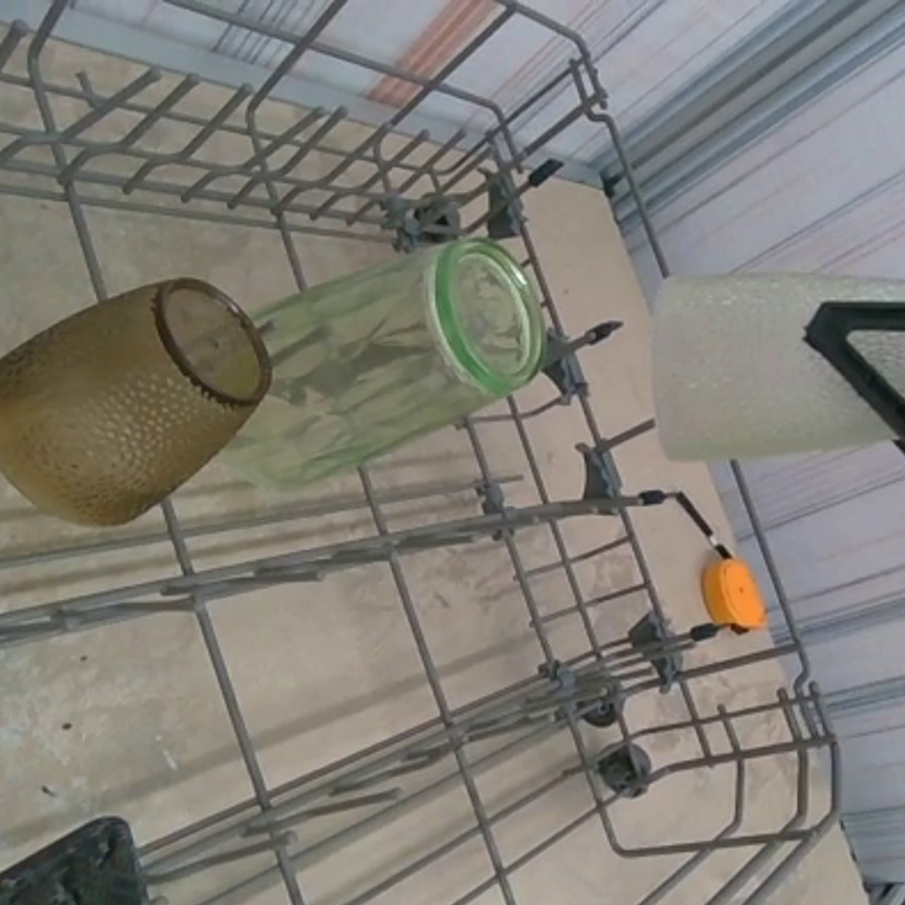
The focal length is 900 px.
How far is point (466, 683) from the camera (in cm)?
51.4
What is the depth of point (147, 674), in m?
0.38
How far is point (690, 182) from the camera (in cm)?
85.2
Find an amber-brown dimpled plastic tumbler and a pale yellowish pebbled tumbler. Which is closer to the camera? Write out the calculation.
Amber-brown dimpled plastic tumbler: pixel (120, 404), depth ≈ 29.1 cm
Pale yellowish pebbled tumbler: pixel (773, 367), depth ≈ 34.7 cm
Depths: 29.1 < 34.7
Closer: amber-brown dimpled plastic tumbler
